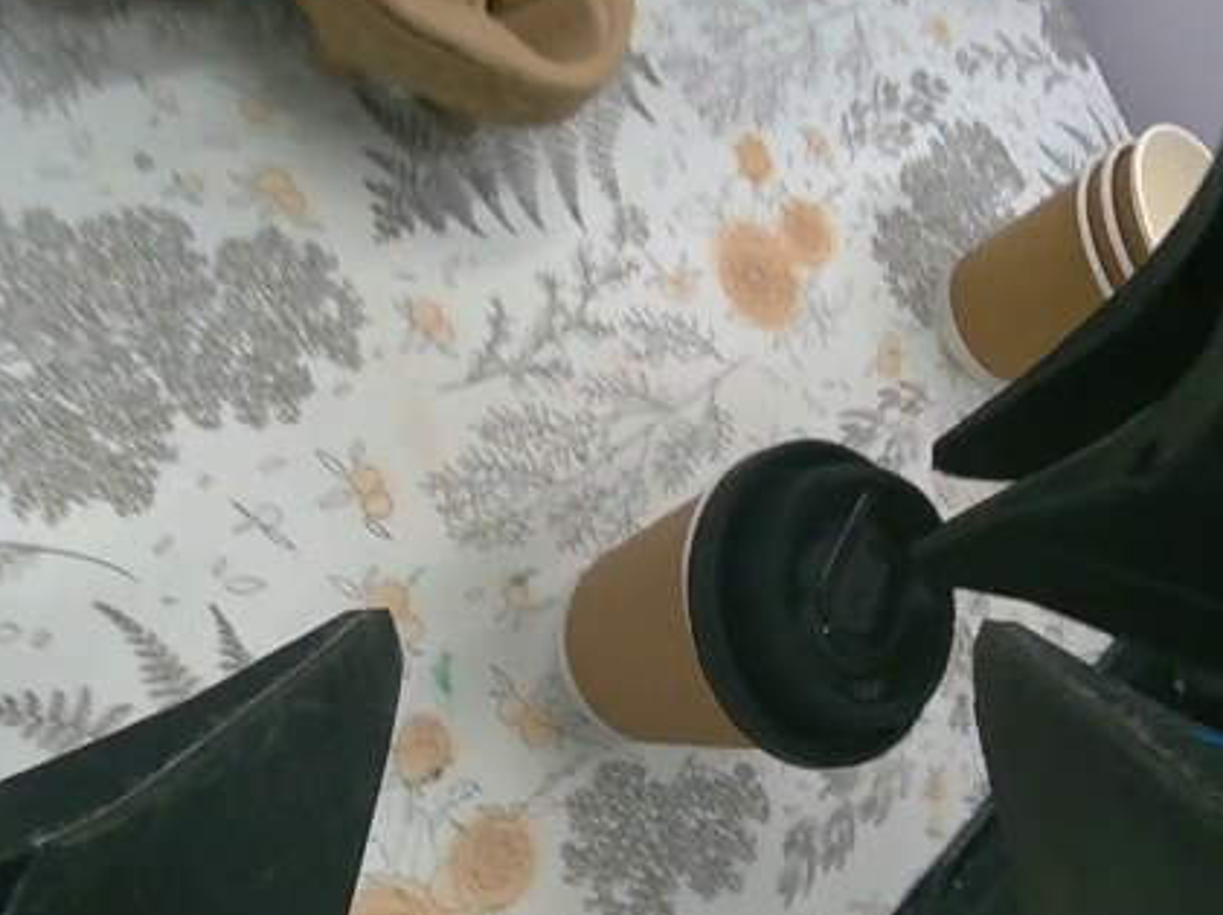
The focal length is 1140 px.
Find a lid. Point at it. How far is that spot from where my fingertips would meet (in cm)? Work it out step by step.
Where the fingertips would meet: at (681, 642), depth ≈ 14.9 cm
Lid: at (820, 631), depth ≈ 28.9 cm
Forward = object depth − fingertip depth = 28.9 − 14.9 = 14.0 cm
Right of the fingertips ≈ 3.4 cm
Down from the fingertips ≈ 1.4 cm
Distance = √(forward² + right² + down²) = √(14.0² + 3.4² + 1.4²) = 14.5 cm
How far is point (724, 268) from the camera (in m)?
0.455
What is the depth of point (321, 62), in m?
0.365
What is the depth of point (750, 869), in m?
0.391
